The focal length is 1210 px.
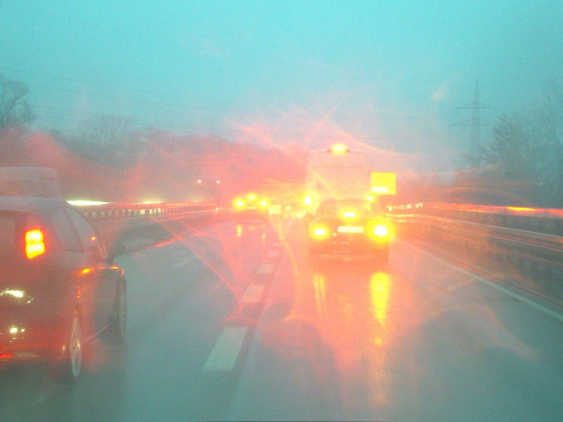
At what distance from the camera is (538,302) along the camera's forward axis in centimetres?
1645

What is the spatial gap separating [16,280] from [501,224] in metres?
20.9

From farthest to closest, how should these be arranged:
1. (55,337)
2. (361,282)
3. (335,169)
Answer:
(335,169) > (361,282) > (55,337)

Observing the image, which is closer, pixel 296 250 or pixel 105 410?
pixel 105 410

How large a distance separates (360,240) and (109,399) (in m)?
16.0

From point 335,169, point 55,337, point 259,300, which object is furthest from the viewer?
point 335,169

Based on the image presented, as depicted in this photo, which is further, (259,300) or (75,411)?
(259,300)

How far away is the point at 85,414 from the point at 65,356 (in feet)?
1.44

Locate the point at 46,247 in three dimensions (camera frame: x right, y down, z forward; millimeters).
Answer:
(-1525, 232, 7825)

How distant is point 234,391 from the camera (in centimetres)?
913

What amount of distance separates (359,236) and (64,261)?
651 inches

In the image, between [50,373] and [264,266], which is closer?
[50,373]

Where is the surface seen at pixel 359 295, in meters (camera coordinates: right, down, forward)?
(1.56, 1.69, 24.08)

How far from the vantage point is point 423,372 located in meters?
10.1

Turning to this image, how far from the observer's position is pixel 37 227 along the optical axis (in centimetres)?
780

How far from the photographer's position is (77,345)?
8.42 m

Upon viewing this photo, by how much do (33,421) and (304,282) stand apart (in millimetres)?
16622

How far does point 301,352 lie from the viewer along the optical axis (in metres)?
11.4

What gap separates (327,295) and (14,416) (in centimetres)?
1665

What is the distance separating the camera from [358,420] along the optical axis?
8.04 metres

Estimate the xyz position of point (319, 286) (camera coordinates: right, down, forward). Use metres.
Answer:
(0.76, 1.49, 24.12)

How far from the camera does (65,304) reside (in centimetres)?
780

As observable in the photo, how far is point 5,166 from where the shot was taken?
780cm
